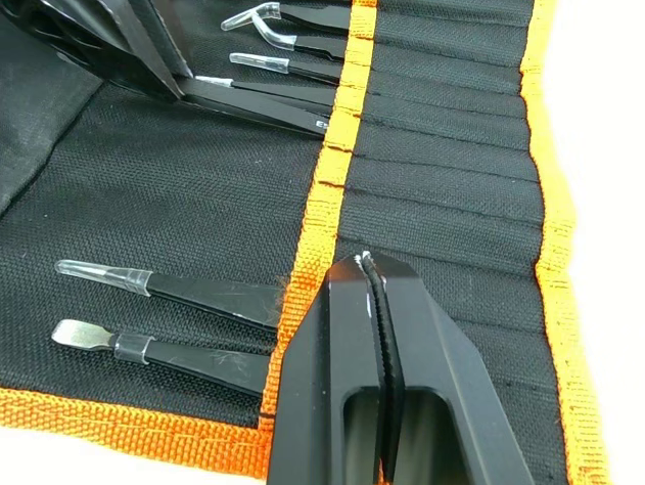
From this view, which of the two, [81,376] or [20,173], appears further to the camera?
[20,173]

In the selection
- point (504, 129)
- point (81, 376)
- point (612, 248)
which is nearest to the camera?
point (81, 376)

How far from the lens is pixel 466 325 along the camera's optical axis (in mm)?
102

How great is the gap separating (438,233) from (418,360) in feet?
0.197

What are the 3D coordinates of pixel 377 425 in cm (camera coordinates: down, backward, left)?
(2.7, -5.9, -0.8)

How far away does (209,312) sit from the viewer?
0.331 feet

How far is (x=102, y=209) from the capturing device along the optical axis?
0.379 feet

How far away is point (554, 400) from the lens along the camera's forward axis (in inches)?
3.66

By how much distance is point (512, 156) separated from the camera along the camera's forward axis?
0.134m

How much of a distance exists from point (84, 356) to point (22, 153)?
68 millimetres

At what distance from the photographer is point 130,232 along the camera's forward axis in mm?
112

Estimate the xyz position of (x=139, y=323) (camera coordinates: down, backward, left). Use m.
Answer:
(0.020, -0.100, 0.046)

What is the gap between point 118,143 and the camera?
12.9 cm

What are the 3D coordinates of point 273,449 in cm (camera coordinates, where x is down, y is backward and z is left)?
(2.7, -5.3, 0.6)

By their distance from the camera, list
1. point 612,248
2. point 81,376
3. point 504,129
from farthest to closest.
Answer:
point 504,129, point 612,248, point 81,376

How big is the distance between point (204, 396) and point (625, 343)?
105mm

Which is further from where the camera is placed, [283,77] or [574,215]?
[283,77]

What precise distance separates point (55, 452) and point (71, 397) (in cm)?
1.1

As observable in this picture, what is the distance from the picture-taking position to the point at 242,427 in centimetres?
9.0

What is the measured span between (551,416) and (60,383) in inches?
4.47

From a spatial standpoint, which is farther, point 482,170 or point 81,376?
point 482,170

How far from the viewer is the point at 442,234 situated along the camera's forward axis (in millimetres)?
114
